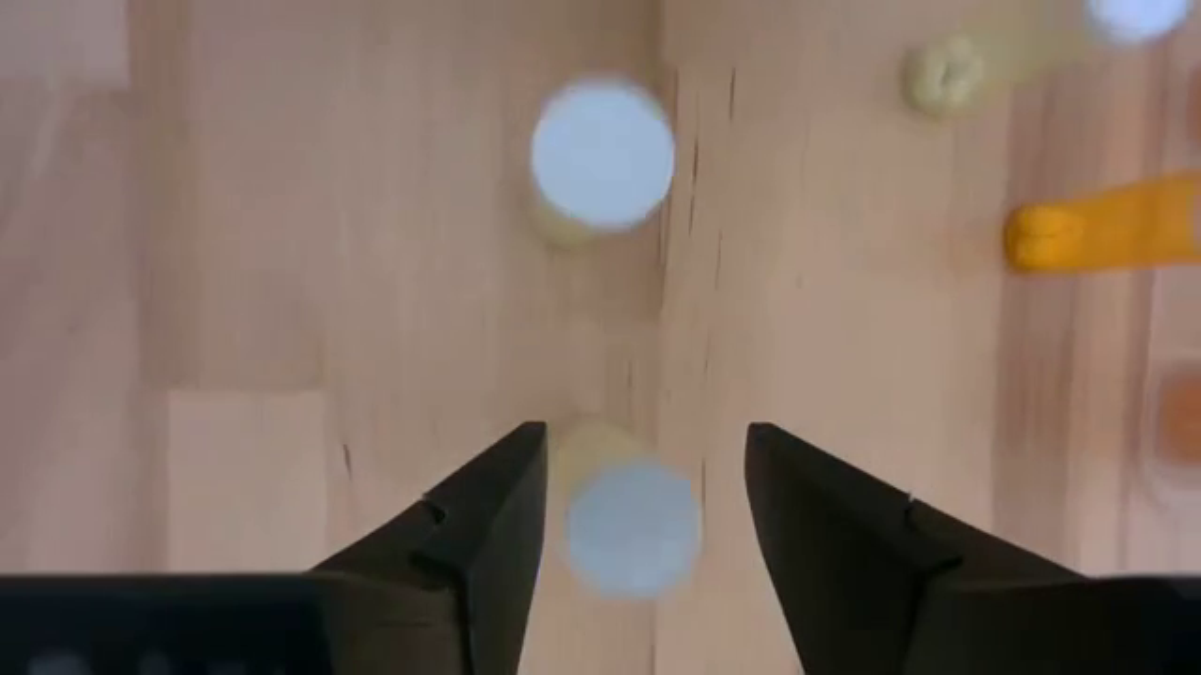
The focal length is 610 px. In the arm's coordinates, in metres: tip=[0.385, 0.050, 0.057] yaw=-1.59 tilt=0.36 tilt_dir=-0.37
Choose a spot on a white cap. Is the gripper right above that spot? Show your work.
White cap: at (603, 152)
Going straight down, the gripper lands at: (604, 398)
Offset right in the picture ~ -0.007 m
Offset up in the picture ~ 0.058 m
Picture right, in the arm's axes = (cos(yaw), sin(yaw)) = (cos(-1.59), sin(-1.59)) = (-0.019, -1.000)
Picture up, in the arm's axes = (-sin(yaw), cos(yaw)) = (1.000, -0.019)
Move = offset right * picture right + offset up * picture up = -0.007 * (-0.019, -1.000) + 0.058 * (1.000, -0.019) = (0.058, 0.006) m
Goal = tip + move = (0.385, 0.050) + (0.058, 0.006) = (0.443, 0.056) m
Distance to move = sqrt(0.058**2 + 0.006**2) = 0.058 m
Lined up (within 0.02 m)? 0.058 >= 0.02, so no
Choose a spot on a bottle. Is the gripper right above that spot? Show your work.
Bottle: at (1027, 36)
Going straight down, the gripper lands at: (604, 398)
Offset right in the picture ~ 0.096 m
Offset up in the picture ~ 0.091 m
Picture right, in the arm's axes = (cos(yaw), sin(yaw)) = (cos(-1.59), sin(-1.59)) = (-0.019, -1.000)
Picture up, in the arm's axes = (-sin(yaw), cos(yaw)) = (1.000, -0.019)
Move = offset right * picture right + offset up * picture up = 0.096 * (-0.019, -1.000) + 0.091 * (1.000, -0.019) = (0.089, -0.098) m
Goal = tip + move = (0.385, 0.050) + (0.089, -0.098) = (0.474, -0.048) m
Distance to move = sqrt(0.089**2 + (-0.098)**2) = 0.132 m
Lined up (within 0.02 m)? 0.132 >= 0.02, so no
